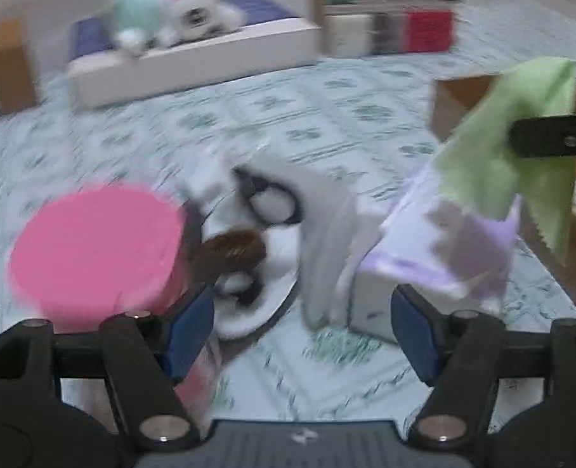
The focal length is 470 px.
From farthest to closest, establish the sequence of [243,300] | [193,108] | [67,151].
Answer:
[193,108]
[67,151]
[243,300]

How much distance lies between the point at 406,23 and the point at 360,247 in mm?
525

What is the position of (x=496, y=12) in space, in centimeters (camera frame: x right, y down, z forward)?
(47.4, -49.2, 91.1)

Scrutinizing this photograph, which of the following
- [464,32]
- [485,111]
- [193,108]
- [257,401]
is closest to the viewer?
[485,111]

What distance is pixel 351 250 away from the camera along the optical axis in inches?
11.90

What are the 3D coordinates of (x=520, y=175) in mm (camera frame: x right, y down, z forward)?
(116, -27, 215)

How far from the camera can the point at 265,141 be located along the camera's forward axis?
1.692ft

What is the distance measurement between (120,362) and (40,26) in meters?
1.055

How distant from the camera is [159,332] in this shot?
0.334 feet

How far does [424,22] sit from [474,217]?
501 millimetres

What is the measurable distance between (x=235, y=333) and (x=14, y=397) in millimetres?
252

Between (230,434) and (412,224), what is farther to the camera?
(412,224)

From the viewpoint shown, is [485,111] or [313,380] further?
[313,380]

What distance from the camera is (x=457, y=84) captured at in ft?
1.613

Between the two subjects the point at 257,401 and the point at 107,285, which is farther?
the point at 257,401

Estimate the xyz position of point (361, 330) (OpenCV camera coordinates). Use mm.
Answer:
(51, 68, 325)

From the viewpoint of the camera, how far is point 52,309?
0.612ft

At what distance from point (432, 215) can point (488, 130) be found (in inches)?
3.93

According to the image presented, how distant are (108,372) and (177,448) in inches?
0.96

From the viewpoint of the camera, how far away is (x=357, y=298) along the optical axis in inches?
12.05

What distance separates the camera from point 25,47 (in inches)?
20.97

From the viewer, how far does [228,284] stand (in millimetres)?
337

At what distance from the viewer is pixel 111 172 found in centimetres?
47.5
